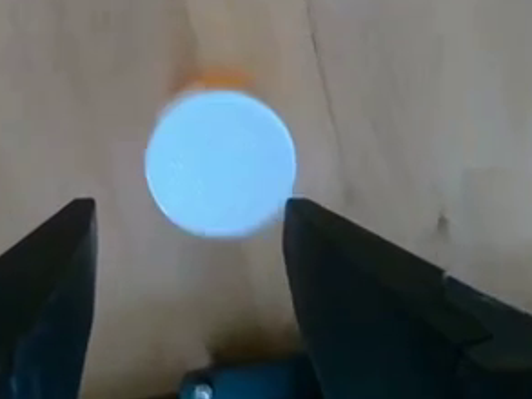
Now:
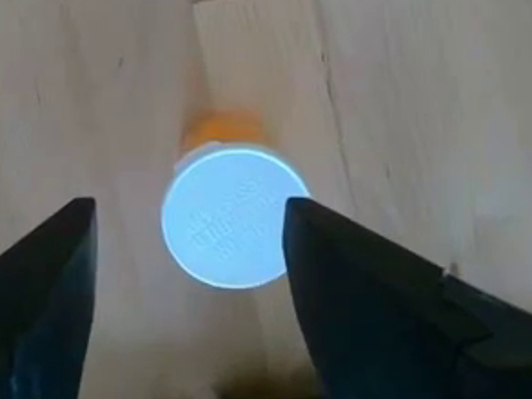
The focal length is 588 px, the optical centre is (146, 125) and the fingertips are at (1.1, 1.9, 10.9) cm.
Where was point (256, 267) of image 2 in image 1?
[244, 217]
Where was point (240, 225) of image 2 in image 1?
[227, 173]
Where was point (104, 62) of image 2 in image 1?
[90, 23]
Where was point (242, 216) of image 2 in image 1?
[229, 164]
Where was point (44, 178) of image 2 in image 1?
[34, 146]
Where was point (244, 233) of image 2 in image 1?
[231, 181]
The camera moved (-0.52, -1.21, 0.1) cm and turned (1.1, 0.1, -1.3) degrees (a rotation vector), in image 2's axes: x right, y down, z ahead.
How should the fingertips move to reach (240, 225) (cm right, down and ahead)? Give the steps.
In image 1: (227, 173)
Lens distortion: small
Without the rotation = (227, 173) rotated by (-1.1, -0.1, 1.3) degrees = (225, 186)
Parallax in y = 186 − 225 = -39 px
Pixels from centre = 186 − 125 = 61 px
Depth = (focal length × move down − pixels from centre × move ahead) ÷ parallax = (588 × (-1.21) − 61 × 0.1) ÷ (-39) = (-711.48 − 6.1) ÷ (-39) = -717.58 ÷ (-39) = 18.4 cm
Right of the camera = (x − centre x) × depth ÷ focal length = (240 − 146) × 18.4 ÷ 588 = 2.9 cm
Down from the camera = (y − centre y) × depth ÷ focal length = (225 − 125) × 18.4 ÷ 588 = 3.1 cm
Offset = (right, down, depth) − fingertips = (2.9, 3.1, 18.4) − (1.1, 1.9, 10.9) = (1.8, 1.2, 7.5) cm
Between the fingers? no
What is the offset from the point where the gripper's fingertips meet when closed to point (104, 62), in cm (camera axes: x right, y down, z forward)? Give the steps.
In image 1: (90, 23)
Lens distortion: small
Without the rotation = (90, 23) rotated by (-1.1, -0.1, 1.3) degrees = (91, 33)
Parallax in y = 33 − 62 = -29 px
Pixels from centre = 33 − 125 = -92 px
Depth = (focal length × move down − pixels from centre × move ahead) ÷ parallax = (588 × (-1.21) − (-92) × 0.1) ÷ (-29) = (-711.48 − (-9.2)) ÷ (-29) = -702.28 ÷ (-29) = 24.2 cm
Right of the camera = (x − centre x) × depth ÷ focal length = (104 − 146) × 24.2 ÷ 588 = -1.7 cm
Down from the camera = (y − centre y) × depth ÷ focal length = (62 − 125) × 24.2 ÷ 588 = -2.6 cm
Offset = (right, down, depth) − fingertips = (-1.7, -2.6, 24.2) − (1.1, 1.9, 10.9) = (-2.8, -4.5, 13.3) cm
Between the fingers? no
